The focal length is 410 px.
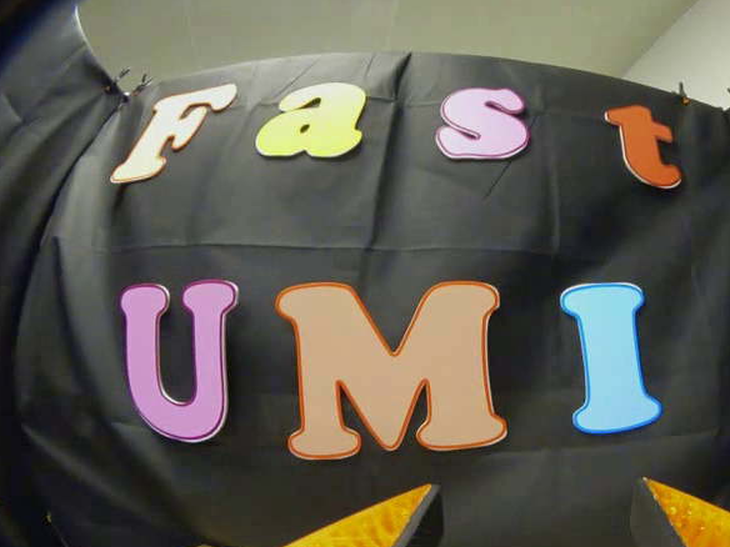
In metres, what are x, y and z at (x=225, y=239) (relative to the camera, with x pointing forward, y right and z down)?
(0.716, -0.267, -0.075)

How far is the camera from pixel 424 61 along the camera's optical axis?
2.762 feet

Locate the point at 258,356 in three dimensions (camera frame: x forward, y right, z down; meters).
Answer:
(0.643, -0.187, 0.145)

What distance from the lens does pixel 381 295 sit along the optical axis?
25.11 inches

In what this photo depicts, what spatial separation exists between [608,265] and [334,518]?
0.702 m

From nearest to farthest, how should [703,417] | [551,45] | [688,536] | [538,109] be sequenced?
[688,536], [703,417], [538,109], [551,45]

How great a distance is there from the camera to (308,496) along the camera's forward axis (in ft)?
1.866

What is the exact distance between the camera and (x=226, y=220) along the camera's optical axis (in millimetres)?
729

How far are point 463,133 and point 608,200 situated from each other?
0.328 meters

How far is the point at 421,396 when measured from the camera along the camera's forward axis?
1.899ft

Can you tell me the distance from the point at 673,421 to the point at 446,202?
0.607m

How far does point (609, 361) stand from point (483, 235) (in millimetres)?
327

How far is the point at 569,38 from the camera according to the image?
1785 mm

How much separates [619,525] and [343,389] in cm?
53.9

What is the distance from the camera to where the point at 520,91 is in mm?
785

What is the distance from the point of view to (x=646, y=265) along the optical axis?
0.604m

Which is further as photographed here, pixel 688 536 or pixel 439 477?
pixel 439 477

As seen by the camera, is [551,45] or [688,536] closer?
[688,536]

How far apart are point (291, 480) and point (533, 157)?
79.3 centimetres

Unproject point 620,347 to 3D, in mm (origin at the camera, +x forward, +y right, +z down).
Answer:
(558, 423, 141)

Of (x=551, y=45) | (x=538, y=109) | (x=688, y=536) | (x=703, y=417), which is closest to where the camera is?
(x=688, y=536)

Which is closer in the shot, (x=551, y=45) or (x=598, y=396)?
(x=598, y=396)

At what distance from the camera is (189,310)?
0.685 meters
